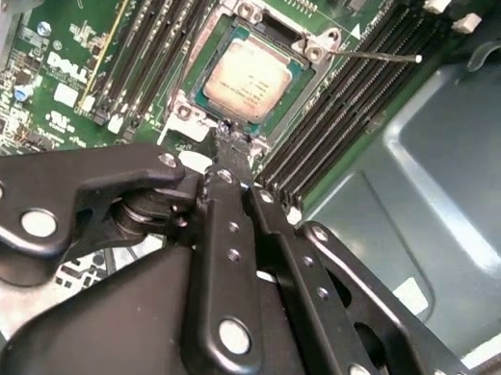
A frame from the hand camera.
Prompt: Check whether the cpu measures more than 2 cm from side to side.
a. Yes
b. No
Response: a

Prompt: how far is the thin locking lever near x=379, y=56 from the cpu near x=247, y=82 in real life
a. 0.8 cm
b. 1.7 cm
c. 7.6 cm
d. 3.6 cm
Response: c

Prompt: Work out how far the thin locking lever is from the camera's viewpoint.
a. 8.0 cm
b. 37.1 cm
c. 3.7 cm
d. 17.2 cm
Response: d

